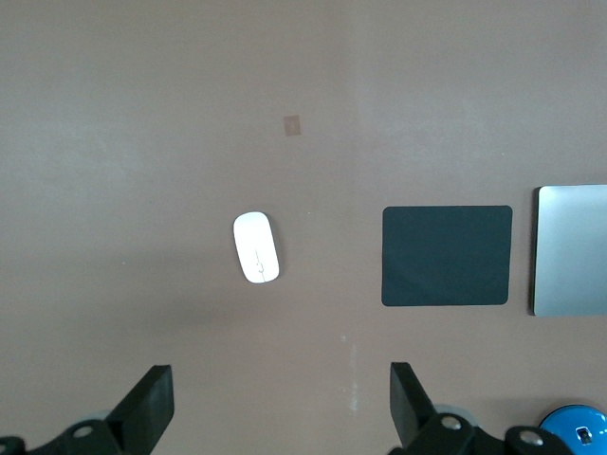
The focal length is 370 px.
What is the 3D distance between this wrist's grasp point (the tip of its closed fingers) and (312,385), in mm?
496

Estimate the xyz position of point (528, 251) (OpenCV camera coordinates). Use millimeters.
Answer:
(360, 33, 591)

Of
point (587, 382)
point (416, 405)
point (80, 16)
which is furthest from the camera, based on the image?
point (587, 382)

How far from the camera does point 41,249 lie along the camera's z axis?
59.0cm

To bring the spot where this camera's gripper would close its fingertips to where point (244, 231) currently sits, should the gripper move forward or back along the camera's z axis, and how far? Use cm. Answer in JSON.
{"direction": "forward", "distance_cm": 40.7}

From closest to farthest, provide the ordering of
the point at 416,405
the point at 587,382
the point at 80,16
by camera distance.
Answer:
the point at 416,405 → the point at 80,16 → the point at 587,382

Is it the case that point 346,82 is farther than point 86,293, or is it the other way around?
point 86,293

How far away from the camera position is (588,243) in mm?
585

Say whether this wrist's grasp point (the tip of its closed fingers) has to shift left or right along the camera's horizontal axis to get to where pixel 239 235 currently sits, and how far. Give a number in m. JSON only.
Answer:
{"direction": "left", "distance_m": 0.094}

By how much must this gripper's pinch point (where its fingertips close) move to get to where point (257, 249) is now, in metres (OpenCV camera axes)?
(-0.066, -0.034, 0.409)

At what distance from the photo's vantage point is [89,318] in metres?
0.60

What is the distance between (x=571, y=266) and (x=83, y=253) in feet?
2.59

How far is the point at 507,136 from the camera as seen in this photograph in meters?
0.57

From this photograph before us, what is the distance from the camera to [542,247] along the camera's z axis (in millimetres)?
585

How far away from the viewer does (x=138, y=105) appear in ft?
1.85

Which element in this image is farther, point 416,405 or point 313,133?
point 313,133

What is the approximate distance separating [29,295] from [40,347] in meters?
0.09

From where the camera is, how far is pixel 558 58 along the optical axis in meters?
0.56

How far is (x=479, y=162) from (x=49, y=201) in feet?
2.24

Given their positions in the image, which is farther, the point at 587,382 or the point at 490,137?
the point at 587,382

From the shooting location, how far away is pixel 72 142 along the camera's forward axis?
1.868 ft

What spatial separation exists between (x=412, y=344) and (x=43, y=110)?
27.36 inches

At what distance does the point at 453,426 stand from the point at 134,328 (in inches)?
24.07

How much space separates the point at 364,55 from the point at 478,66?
0.574 feet

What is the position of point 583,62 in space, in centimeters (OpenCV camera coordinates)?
(42.2, -25.8, 55.5)

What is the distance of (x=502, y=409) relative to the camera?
2.048ft

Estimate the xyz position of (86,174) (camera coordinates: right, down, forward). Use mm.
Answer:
(-347, -90, 576)
